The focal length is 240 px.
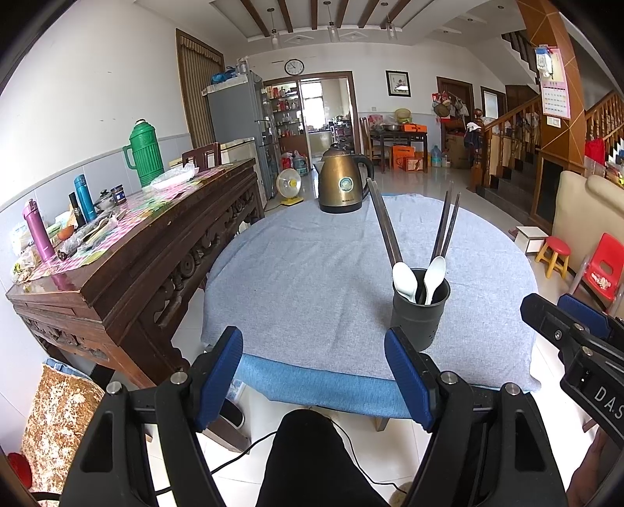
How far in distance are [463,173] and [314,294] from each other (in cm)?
462.7

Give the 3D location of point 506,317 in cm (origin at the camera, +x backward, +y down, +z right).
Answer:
(-32.4, 9.1, 35.7)

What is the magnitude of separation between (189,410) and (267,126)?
3740mm

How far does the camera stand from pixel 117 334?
0.268 metres

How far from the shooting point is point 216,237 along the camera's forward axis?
0.678 metres

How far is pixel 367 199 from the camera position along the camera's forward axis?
883 mm

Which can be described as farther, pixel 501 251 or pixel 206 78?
pixel 206 78

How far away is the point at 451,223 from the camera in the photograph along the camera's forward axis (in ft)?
0.953

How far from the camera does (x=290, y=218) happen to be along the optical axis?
807 mm

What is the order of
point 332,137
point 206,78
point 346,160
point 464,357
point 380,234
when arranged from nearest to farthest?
point 464,357 → point 380,234 → point 346,160 → point 206,78 → point 332,137

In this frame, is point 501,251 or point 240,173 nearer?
point 501,251

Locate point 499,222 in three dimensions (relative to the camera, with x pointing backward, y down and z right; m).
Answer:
(-1.896, -0.477, 1.969)

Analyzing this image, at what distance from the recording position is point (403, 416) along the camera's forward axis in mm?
241

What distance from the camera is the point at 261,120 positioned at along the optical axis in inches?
106.95

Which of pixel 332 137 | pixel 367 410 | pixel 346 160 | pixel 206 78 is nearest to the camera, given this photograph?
pixel 367 410

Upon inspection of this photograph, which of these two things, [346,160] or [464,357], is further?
[346,160]

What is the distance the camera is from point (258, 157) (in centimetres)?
268.2

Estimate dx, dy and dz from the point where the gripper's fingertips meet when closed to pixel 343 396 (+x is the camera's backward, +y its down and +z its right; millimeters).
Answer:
(-144, 131, 41)

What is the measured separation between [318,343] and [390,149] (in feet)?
14.462

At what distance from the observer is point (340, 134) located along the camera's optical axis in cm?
437.4

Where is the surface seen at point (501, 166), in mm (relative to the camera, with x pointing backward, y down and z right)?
(-2304, -1404, 2629)

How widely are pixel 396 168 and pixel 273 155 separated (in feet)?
7.382

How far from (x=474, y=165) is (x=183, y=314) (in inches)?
142.75

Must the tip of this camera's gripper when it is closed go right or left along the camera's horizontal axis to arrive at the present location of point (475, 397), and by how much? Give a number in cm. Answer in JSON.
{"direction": "right", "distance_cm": 6.1}

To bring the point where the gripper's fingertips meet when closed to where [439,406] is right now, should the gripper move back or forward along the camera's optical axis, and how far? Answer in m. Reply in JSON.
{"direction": "back", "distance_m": 0.068}

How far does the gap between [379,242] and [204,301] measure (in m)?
0.449

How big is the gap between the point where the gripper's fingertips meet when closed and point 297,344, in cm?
24.8
